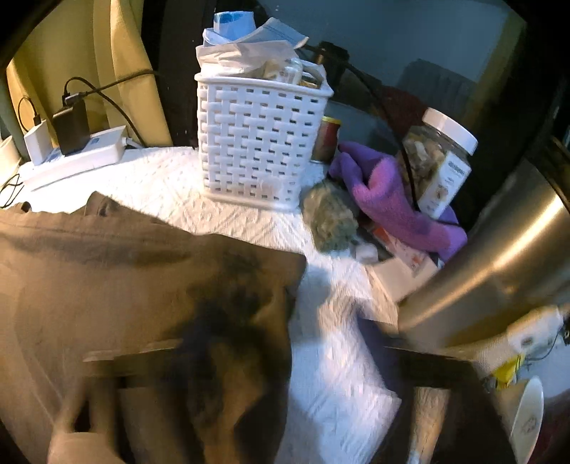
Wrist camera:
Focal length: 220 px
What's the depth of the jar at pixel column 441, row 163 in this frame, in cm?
approximately 15.5 cm
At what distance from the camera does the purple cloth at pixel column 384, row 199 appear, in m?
approximately 0.157 m
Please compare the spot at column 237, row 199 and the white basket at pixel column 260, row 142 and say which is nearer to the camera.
the white basket at pixel column 260, row 142
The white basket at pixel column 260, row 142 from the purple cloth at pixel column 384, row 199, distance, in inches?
approximately 4.1 in
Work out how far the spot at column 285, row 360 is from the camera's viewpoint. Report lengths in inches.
approximately 4.5 in
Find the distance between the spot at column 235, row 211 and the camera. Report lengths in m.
approximately 0.192 m
